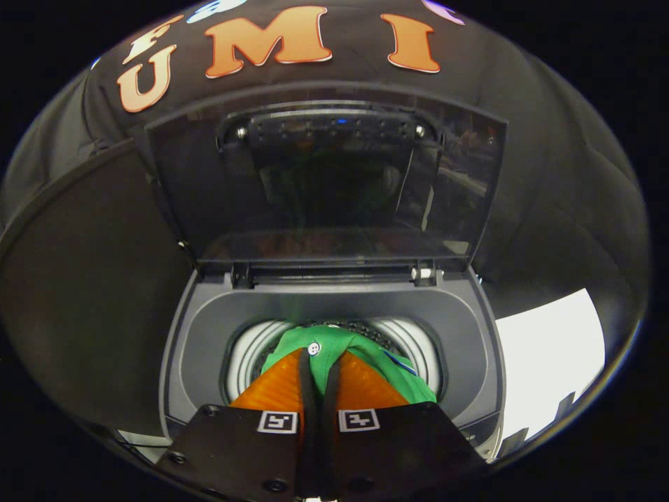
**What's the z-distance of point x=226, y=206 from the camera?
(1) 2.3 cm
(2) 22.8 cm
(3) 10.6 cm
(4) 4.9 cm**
(2)

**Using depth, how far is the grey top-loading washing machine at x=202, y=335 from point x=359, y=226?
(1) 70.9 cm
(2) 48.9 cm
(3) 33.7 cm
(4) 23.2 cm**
(4)

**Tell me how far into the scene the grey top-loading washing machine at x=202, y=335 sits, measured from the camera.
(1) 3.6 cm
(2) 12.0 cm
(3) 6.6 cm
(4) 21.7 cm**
(4)

